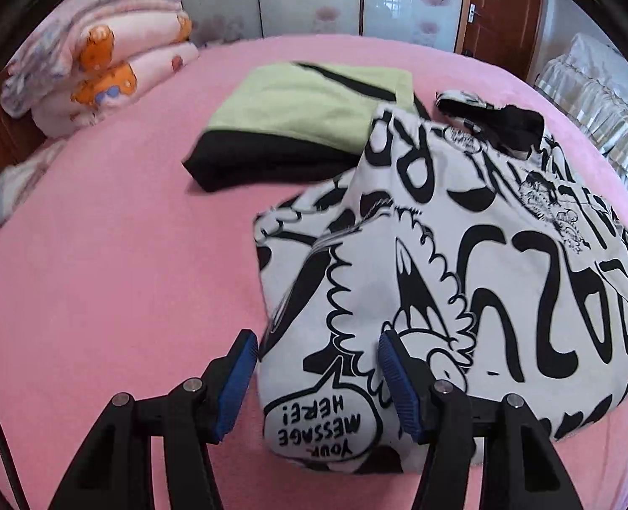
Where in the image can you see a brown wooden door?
[501, 22]

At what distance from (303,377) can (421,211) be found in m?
0.135

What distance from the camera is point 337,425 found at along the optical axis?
94mm

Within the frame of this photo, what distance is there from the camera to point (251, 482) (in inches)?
3.91

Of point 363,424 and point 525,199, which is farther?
point 525,199

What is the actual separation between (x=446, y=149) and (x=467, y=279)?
12.5 centimetres

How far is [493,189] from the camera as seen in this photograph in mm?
185

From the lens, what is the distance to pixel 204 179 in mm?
227

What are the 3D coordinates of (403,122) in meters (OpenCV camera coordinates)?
(0.082, -0.125, 0.209)

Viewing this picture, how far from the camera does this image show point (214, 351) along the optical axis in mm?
140

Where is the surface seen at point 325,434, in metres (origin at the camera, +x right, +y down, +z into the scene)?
(0.005, 0.078, 0.093)

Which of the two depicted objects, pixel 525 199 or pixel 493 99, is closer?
pixel 525 199

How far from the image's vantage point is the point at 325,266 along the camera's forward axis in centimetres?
13.7

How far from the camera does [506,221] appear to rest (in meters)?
0.168

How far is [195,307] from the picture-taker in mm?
157

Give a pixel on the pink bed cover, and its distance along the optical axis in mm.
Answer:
[105,258], 185 mm

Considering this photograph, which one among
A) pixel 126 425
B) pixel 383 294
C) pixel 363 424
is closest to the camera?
pixel 126 425

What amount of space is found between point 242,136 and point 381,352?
0.672 ft

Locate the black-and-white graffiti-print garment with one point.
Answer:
[463,271]

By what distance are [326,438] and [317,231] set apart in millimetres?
127
